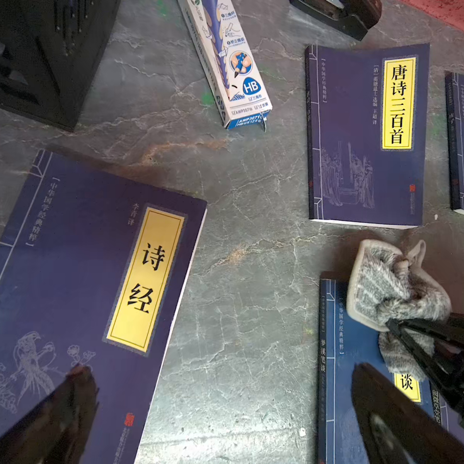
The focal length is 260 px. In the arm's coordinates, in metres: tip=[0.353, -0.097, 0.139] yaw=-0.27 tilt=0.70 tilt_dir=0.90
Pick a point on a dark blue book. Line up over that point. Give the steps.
Dark blue book: pixel (81, 289)
Spot straight below the gripper: (175, 322)
Offset right in the picture ≈ -0.068 m
Offset up in the picture ≈ 0.027 m
Picture right, in the arm's axes = (cos(yaw), sin(yaw)) = (cos(-0.27), sin(-0.27)) = (0.964, -0.267)
Picture up, in the arm's axes = (-sin(yaw), cos(yaw)) = (0.267, 0.964)
Move = offset right * picture right + offset up * picture up = -0.068 * (0.964, -0.267) + 0.027 * (0.267, 0.964) = (-0.058, 0.044) m
New position = tip + move = (0.353, -0.097) + (-0.058, 0.044) = (0.295, -0.053) m
Distance to move = sqrt((-0.058)^2 + 0.044^2) = 0.073 m
Lined up already (within 0.02 m)? 0.073 >= 0.02, so no
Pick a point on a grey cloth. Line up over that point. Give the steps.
Grey cloth: pixel (393, 290)
Spot straight below the gripper: (175, 322)
Offset right in the picture ≈ 0.197 m
Offset up in the picture ≈ 0.023 m
Picture right, in the arm's axes = (cos(yaw), sin(yaw)) = (cos(-0.27), sin(-0.27)) = (0.964, -0.267)
Picture up, in the arm's axes = (-sin(yaw), cos(yaw)) = (0.267, 0.964)
Move = offset right * picture right + offset up * picture up = 0.197 * (0.964, -0.267) + 0.023 * (0.267, 0.964) = (0.196, -0.030) m
New position = tip + move = (0.353, -0.097) + (0.196, -0.030) = (0.549, -0.127) m
Distance to move = sqrt(0.196^2 + (-0.030)^2) = 0.198 m
Lined up already (within 0.02 m)? 0.198 >= 0.02, so no
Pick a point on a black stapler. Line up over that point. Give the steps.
Black stapler: pixel (354, 18)
Spot straight below the gripper: (175, 322)
Offset right in the picture ≈ 0.193 m
Offset up in the picture ≈ 0.312 m
Picture right, in the arm's axes = (cos(yaw), sin(yaw)) = (cos(-0.27), sin(-0.27)) = (0.964, -0.267)
Picture up, in the arm's axes = (-sin(yaw), cos(yaw)) = (0.267, 0.964)
Move = offset right * picture right + offset up * picture up = 0.193 * (0.964, -0.267) + 0.312 * (0.267, 0.964) = (0.269, 0.249) m
New position = tip + move = (0.353, -0.097) + (0.269, 0.249) = (0.622, 0.152) m
Distance to move = sqrt(0.269^2 + 0.249^2) = 0.367 m
Lined up already (within 0.02 m)? 0.367 >= 0.02, so no
